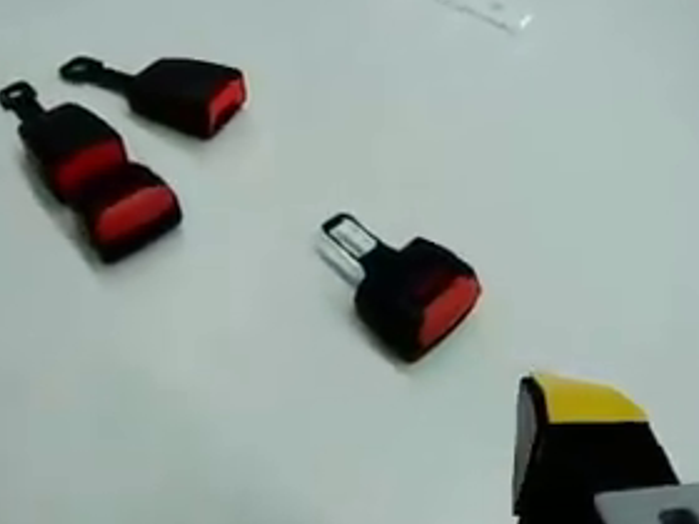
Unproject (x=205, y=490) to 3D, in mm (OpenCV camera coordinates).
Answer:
(-56, 101, 211)

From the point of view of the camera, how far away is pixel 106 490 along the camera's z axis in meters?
0.199

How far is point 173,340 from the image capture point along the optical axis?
0.253 metres

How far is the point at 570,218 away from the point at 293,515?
270 millimetres

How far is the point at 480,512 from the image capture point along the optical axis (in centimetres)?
22.5

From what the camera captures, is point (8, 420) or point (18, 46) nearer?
point (8, 420)

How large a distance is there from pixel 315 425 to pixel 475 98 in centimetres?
32.1

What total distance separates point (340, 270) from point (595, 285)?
0.558ft

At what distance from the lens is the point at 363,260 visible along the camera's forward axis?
0.292 metres

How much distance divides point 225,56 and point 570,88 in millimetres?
344

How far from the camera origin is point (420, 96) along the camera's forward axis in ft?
1.415

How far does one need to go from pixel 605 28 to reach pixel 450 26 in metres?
0.272

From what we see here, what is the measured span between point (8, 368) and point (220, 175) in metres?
0.179

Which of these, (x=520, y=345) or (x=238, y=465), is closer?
(x=238, y=465)

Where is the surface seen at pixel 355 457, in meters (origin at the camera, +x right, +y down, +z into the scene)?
(0.007, 0.090, 0.234)

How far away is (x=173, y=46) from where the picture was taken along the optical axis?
0.432 m

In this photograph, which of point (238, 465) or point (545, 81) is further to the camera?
point (545, 81)

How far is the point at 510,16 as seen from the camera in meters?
0.587

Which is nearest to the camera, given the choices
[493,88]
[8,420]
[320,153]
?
[8,420]

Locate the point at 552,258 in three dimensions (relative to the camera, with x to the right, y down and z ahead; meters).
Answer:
(0.135, 0.002, 0.333)

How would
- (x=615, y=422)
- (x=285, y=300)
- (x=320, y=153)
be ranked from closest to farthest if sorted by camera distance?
(x=615, y=422)
(x=285, y=300)
(x=320, y=153)

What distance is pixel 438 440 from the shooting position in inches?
9.66

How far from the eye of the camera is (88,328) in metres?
0.247
